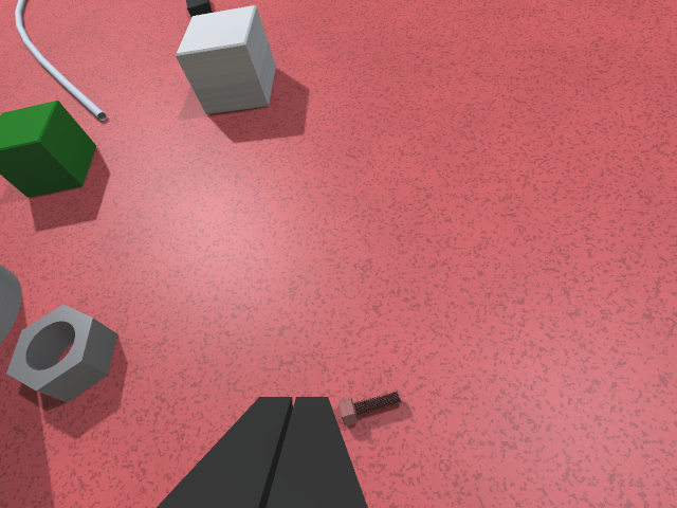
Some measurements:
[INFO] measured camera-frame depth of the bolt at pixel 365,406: 146 mm.
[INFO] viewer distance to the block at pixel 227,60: 236 mm.
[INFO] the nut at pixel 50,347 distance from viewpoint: 182 mm.
